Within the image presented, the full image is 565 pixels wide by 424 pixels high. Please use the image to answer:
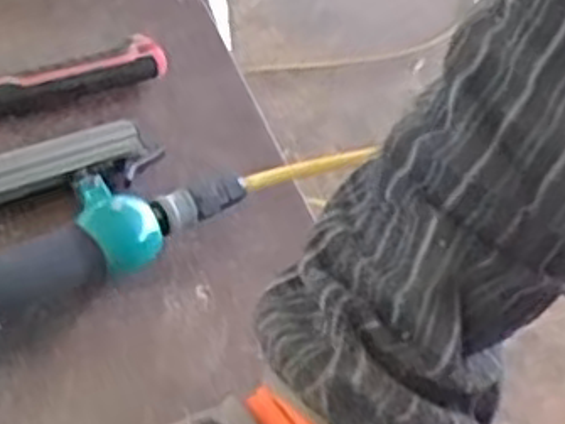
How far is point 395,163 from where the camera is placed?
1.430 ft

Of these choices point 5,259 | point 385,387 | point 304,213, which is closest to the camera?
point 385,387

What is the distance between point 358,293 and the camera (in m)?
0.437

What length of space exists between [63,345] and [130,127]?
0.570 ft

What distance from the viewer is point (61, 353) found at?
573mm

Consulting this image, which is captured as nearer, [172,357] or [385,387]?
[385,387]

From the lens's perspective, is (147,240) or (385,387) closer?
(385,387)

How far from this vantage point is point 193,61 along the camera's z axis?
77.4 cm

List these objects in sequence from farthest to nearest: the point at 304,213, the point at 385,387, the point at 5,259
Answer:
the point at 304,213
the point at 5,259
the point at 385,387

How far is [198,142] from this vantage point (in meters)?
0.713

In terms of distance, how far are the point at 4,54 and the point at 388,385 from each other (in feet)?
1.606

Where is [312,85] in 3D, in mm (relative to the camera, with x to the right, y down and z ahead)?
(57, -241, 1910)

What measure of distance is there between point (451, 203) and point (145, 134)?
12.43 inches

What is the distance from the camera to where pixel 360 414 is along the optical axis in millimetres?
430

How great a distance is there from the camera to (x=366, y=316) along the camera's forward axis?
1.406 ft

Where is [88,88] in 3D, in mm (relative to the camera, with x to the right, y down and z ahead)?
(-142, -90, 721)

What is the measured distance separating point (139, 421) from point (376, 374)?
0.618 feet

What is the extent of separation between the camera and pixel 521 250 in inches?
16.58

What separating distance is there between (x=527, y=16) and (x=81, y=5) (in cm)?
50.0

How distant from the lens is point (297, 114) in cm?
181.9

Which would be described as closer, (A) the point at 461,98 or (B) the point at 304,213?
(A) the point at 461,98

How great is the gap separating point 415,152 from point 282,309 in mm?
100

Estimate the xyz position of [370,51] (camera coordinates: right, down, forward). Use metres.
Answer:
(0.170, -0.314, 1.972)
